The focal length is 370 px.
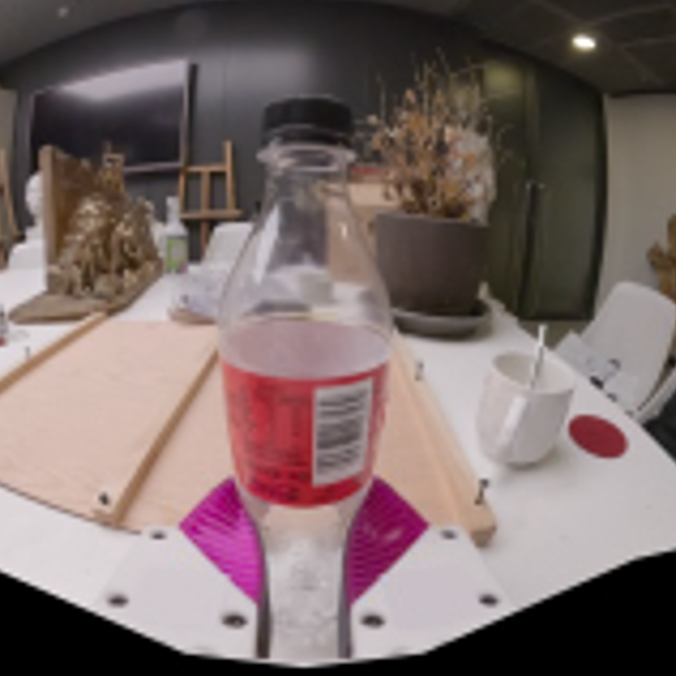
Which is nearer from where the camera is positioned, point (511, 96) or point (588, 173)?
point (511, 96)

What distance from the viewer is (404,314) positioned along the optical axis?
617 mm

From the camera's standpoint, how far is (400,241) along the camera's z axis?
0.62m

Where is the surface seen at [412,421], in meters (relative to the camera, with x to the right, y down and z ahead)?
(0.080, 0.088, 0.385)

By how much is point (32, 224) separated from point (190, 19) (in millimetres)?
2149

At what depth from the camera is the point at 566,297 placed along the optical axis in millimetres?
3375

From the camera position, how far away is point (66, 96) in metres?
1.83

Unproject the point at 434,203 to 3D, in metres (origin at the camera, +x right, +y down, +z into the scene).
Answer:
(0.179, -0.243, 0.636)

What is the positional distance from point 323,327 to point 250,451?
0.04 m

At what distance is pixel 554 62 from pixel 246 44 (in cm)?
289.8

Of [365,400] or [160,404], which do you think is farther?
[160,404]

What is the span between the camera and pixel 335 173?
92 mm

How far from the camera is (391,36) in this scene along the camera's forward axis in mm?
2196

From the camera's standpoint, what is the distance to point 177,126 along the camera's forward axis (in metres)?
2.15

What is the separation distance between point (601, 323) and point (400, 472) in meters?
1.37

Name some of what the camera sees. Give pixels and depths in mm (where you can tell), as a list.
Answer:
- white cup (524, 408): 277 mm
- white bench (618, 494)
- potted dry plant (429, 216): 640 mm
- clear plastic water bottle (305, 357)

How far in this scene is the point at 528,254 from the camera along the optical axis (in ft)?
10.31

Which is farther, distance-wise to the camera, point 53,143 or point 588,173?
point 588,173
